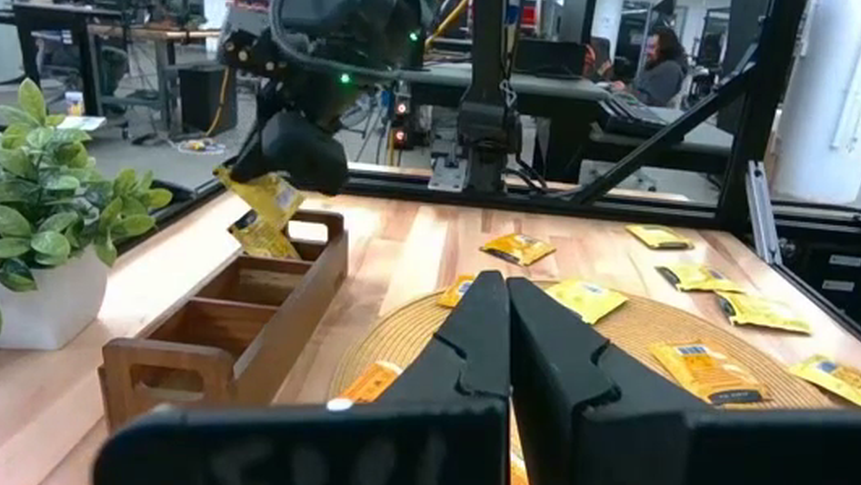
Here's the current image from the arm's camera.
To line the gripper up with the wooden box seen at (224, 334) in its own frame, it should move 7.4 inches left and 6.6 inches down.
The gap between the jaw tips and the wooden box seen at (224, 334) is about 13.6 inches.
